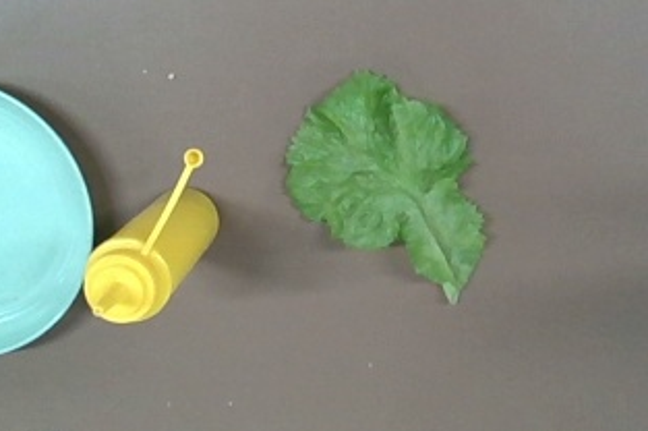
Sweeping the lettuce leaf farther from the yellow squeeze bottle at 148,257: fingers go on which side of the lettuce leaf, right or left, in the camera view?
Left.
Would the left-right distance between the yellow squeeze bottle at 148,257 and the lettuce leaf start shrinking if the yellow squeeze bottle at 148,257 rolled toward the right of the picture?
Yes.
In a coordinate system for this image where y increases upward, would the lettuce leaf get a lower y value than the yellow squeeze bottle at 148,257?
No.
